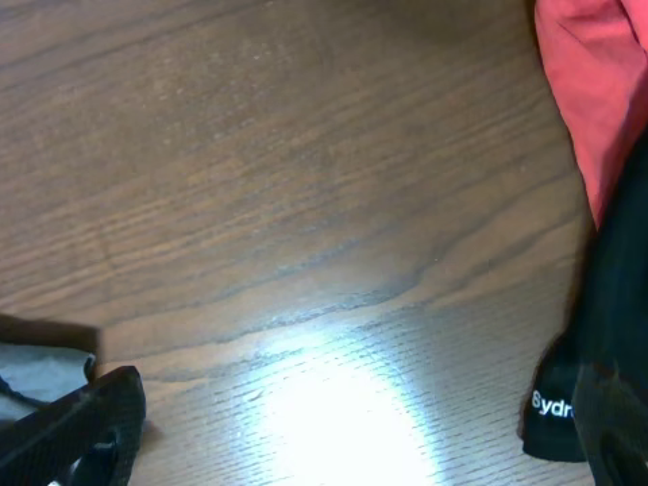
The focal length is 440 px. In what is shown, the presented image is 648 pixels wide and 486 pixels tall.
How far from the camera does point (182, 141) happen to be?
25.2cm

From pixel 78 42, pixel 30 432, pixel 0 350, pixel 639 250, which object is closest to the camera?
pixel 30 432

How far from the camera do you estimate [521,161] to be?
9.22 inches

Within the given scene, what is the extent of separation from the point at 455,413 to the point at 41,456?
0.777ft

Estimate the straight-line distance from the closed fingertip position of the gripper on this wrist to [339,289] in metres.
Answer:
0.161

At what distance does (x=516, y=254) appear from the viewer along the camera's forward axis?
0.242 m

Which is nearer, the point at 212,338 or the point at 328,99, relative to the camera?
the point at 328,99

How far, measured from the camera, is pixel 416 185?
0.242 metres

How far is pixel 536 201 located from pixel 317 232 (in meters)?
0.124

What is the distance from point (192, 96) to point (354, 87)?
0.090 m

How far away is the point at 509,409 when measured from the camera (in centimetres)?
25.6

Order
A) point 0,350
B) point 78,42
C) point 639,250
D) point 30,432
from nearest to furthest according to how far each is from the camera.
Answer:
point 30,432 → point 639,250 → point 78,42 → point 0,350

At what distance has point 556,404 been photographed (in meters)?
0.242

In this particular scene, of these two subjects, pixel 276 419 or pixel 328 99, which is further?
pixel 276 419

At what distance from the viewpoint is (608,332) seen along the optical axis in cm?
22.7

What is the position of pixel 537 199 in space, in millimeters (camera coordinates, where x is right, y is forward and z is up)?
(120, 236, 25)

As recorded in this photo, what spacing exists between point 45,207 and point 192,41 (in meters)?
0.130

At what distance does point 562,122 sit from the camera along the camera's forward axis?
22.9 centimetres

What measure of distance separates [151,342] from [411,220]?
17.2 cm

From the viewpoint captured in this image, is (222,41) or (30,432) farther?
(222,41)

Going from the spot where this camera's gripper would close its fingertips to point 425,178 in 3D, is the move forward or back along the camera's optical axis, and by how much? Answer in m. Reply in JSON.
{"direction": "forward", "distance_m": 0.147}

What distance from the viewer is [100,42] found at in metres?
0.249

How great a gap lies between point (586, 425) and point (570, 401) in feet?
0.605

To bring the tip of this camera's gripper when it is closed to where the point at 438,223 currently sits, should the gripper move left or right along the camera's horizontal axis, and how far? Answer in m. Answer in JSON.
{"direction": "right", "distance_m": 0.058}

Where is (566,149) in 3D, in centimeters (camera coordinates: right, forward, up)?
(13.3, 23.1, 5.2)

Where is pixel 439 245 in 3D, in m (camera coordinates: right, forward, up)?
(0.066, 0.246, -0.001)

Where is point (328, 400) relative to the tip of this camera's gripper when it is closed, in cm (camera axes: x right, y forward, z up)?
(-0.3, 17.2, -6.1)
